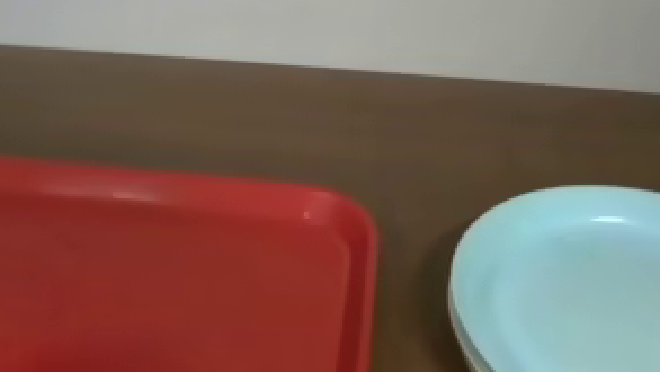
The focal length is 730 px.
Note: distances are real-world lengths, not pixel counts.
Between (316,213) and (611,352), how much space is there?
169 mm

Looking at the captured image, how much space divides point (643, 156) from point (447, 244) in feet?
0.614

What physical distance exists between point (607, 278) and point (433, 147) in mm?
165

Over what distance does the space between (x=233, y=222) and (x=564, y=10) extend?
0.326 m

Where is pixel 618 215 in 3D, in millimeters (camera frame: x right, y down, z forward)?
(158, 16, 403)

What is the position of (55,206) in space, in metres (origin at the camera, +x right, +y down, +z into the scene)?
(-0.159, 0.011, 0.421)

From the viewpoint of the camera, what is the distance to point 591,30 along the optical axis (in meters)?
0.577

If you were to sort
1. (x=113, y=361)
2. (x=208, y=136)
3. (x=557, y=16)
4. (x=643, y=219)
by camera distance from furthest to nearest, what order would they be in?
1. (x=557, y=16)
2. (x=208, y=136)
3. (x=643, y=219)
4. (x=113, y=361)

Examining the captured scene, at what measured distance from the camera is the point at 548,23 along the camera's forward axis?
0.578 metres

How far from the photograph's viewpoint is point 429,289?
0.377 metres

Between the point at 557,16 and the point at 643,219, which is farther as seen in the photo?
the point at 557,16

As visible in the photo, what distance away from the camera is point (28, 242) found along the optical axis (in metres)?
0.391

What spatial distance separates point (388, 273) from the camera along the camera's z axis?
1.267 ft

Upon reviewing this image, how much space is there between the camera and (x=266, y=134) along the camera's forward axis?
0.513 meters

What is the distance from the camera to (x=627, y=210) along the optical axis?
40.3 centimetres

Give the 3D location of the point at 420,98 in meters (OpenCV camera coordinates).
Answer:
(0.070, -0.069, 0.570)

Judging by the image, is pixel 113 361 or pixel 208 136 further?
pixel 208 136

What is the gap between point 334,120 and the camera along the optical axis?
53.4 cm

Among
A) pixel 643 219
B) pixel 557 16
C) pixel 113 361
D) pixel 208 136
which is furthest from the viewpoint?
pixel 557 16

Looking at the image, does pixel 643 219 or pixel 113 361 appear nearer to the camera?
pixel 113 361

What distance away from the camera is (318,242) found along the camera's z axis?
404 millimetres

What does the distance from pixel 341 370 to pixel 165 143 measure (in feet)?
0.775

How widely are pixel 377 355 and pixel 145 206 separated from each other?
0.169m
